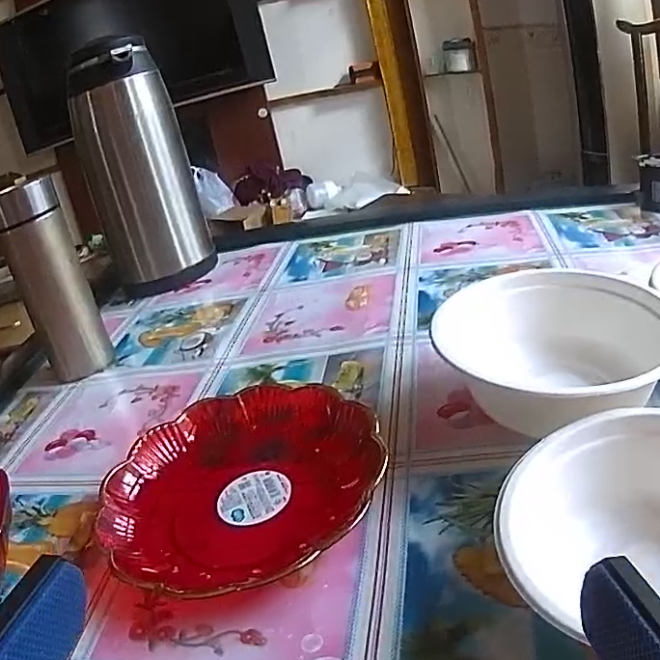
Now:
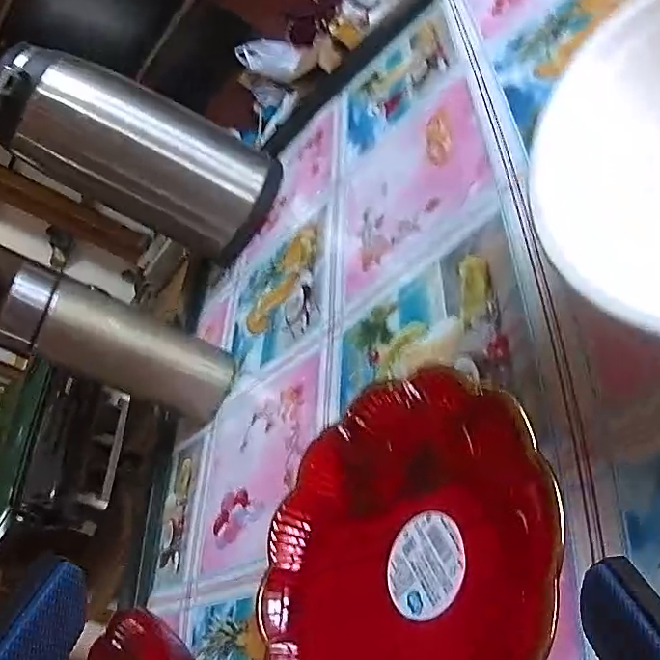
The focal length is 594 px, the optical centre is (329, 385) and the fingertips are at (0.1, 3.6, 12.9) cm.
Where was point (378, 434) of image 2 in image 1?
[257, 413]
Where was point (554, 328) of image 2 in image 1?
[395, 408]
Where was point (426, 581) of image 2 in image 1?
[251, 505]
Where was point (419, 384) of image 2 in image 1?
[303, 394]
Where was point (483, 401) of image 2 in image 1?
[350, 413]
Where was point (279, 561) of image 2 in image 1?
[139, 460]
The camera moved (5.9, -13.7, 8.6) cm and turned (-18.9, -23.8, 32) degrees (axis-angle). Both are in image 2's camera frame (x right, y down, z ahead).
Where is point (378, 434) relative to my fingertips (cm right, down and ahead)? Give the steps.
Same point in image 1: (257, 413)
Lens distortion: small
With the camera's turn undone = (257, 413) rotated by (18.9, 23.8, -32) degrees = (470, 182)
Disparity in y = 182 − 434 = -252 px
Pixels from centre = 182 − 385 = -203 px
Depth = (focal length × move down − pixels from centre × move ahead) ÷ disparity = (594 × (-13.7) − (-203) × 8.6) ÷ (-252) = (-8137.8 − (-1745.8)) ÷ (-252) = -6392 ÷ (-252) = 25.4 cm
Right of the camera = (x − centre x) × depth ÷ focal length = (378 − 329) × 25.4 ÷ 594 = 2.1 cm
Down from the camera = (y − centre y) × depth ÷ focal length = (434 − 385) × 25.4 ÷ 594 = 2.1 cm
From the fingertips = (right, down, depth) − fingertips = (2.1, 2.1, 25.4) − (0.1, 3.6, 12.9) = (2.0, -1.5, 12.5) cm
Between the fingers? no
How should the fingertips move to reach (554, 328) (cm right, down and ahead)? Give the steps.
Same point in image 1: (395, 408)
Lens distortion: small
With the camera's turn undone = (395, 408) rotated by (18.9, 23.8, -32) degrees = (615, 77)
Disparity in y = 77 − 328 = -251 px
Pixels from centre = 77 − 385 = -308 px
Depth = (focal length × move down − pixels from centre × move ahead) ÷ disparity = (594 × (-13.7) − (-308) × 8.6) ÷ (-251) = (-8137.8 − (-2648.8)) ÷ (-251) = -5489 ÷ (-251) = 21.9 cm
Right of the camera ≈ 8.8 cm
Down from the camera ≈ -2.2 cm
From the fingertips = (right, down, depth) − fingertips = (8.8, -2.2, 21.9) − (0.1, 3.6, 12.9) = (8.7, -5.8, 9.0) cm
Between the fingers? no
